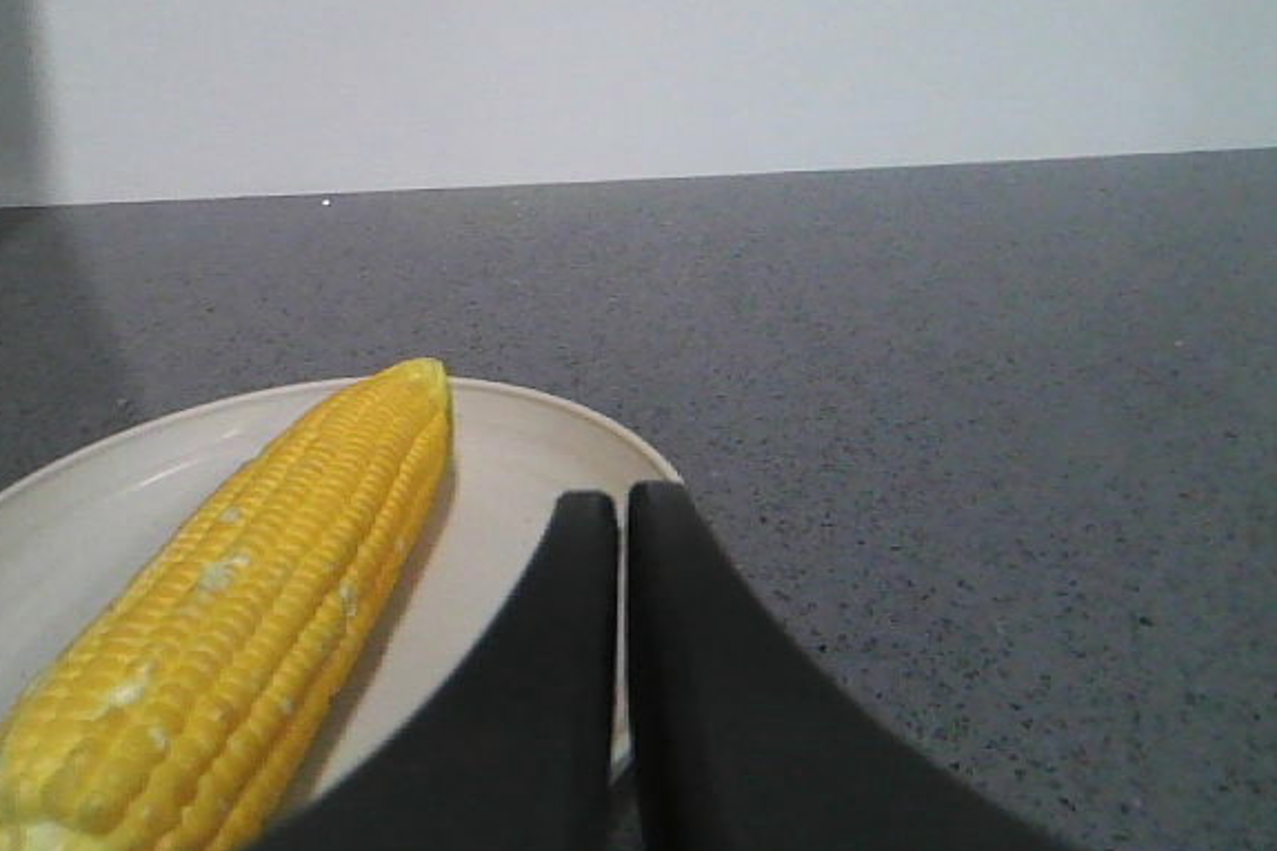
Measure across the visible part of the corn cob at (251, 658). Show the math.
Actual size: about 5.0 cm
Edges: (150, 562), (319, 723)
Size in the image = sqrt((319 - 150)^2 + (723 - 562)^2) = 233 px
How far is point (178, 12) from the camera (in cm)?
60.5
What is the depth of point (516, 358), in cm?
41.3
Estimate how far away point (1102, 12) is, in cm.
61.4
